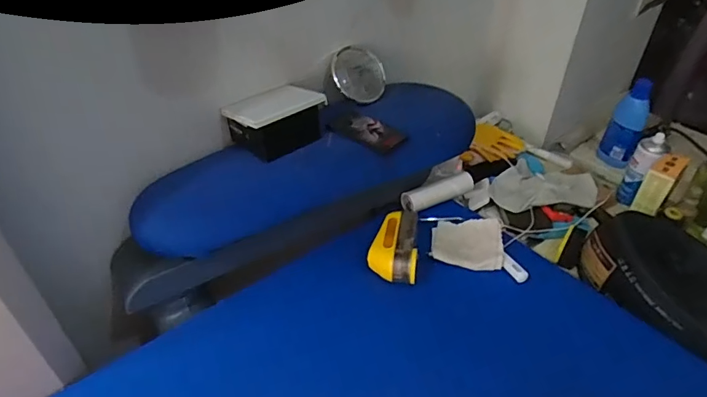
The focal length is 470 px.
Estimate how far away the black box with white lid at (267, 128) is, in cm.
84.0
